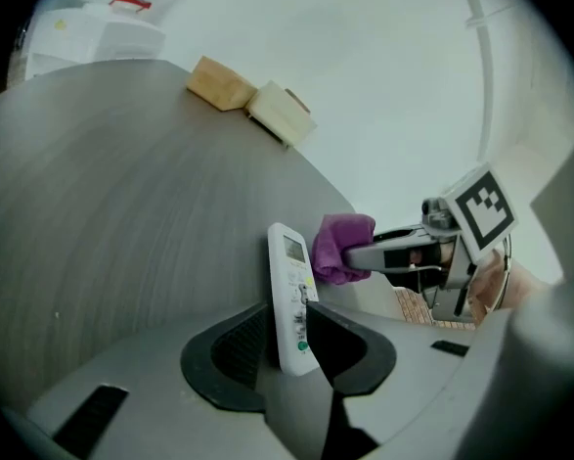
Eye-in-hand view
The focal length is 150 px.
**Question:** Tell me the distance between the camera and the remote @ (293, 298).
**Answer:** 0.111 meters

**Question:** What's the range from the camera to the point at (345, 167)?
**Answer:** 0.737 meters

**Question:** Estimate the camera's range to the point at (291, 238).
**Answer:** 0.140 meters

**Question:** What's the distance from my viewpoint to the point at (349, 113)?
**Answer:** 0.507 meters

**Question:** Tell me the distance between the point at (249, 140) and the remote @ (293, 298).
**Answer:** 0.308 meters

**Question:** Distance of the point at (242, 246) from the lens?
**Answer:** 0.126 meters

**Question:** What is the direct line distance between the point at (420, 231) and the point at (291, 238)?
**Answer:** 0.147 meters

**Question:** How much distance separates the camera from the point at (342, 120)?
**Answer:** 0.534 meters

